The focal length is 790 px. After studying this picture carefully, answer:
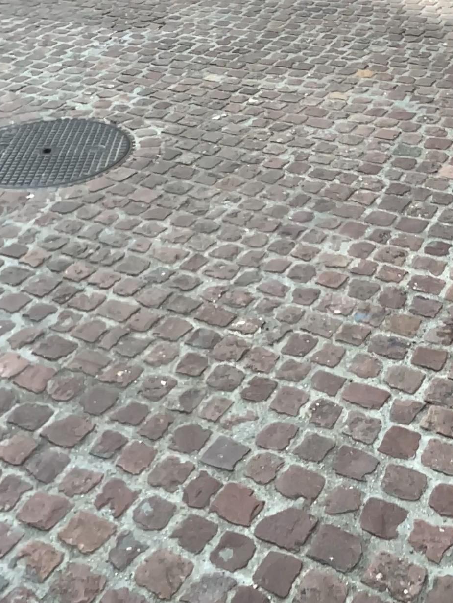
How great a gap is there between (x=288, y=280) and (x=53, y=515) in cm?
104

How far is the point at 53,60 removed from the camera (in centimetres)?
433

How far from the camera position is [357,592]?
1518 millimetres

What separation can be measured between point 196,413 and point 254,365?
23cm

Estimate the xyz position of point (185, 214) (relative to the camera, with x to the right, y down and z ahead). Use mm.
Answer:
(-146, -308, 2804)

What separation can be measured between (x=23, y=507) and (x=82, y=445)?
214 millimetres

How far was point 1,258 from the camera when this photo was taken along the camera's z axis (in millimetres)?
2631

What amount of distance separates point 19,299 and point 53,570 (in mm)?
1028

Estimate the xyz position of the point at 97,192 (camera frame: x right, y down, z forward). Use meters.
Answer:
(-0.49, -0.41, 2.98)

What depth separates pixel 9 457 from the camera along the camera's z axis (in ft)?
6.17

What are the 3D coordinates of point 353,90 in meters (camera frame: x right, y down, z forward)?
(0.60, -1.00, 3.71)

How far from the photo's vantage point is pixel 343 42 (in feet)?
14.2

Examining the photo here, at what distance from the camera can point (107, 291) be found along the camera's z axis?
2.42 metres

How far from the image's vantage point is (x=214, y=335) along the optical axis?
2212 millimetres

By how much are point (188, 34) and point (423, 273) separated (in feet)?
8.99

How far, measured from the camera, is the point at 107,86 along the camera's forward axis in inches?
155

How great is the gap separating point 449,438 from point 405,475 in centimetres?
17

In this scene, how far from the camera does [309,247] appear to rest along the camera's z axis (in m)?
2.58
